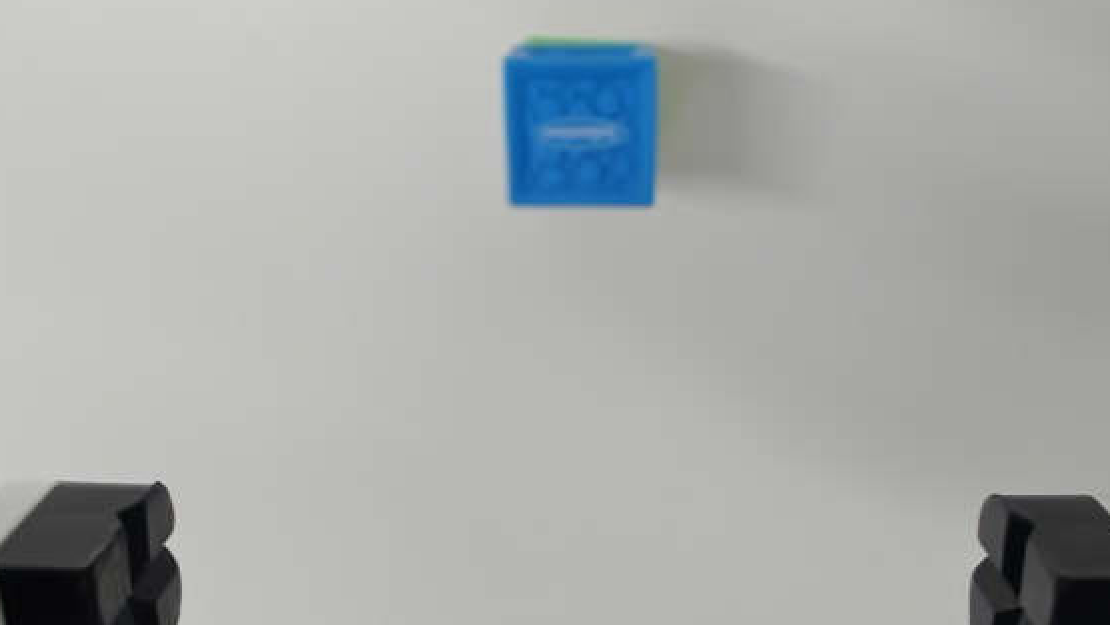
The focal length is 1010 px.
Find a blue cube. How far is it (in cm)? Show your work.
Pixel: (577, 98)
Edge pixels: (508, 123), (655, 123)
Size in the image = 655 - 508 = 147 px
Actual size ≈ 5.2 cm
Depth = focal length · actual size / size in the image = 1010 · 5.2 / 147 = 35.7 cm
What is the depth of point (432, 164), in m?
0.465
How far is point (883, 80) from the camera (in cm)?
45.4
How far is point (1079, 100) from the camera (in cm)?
45.7
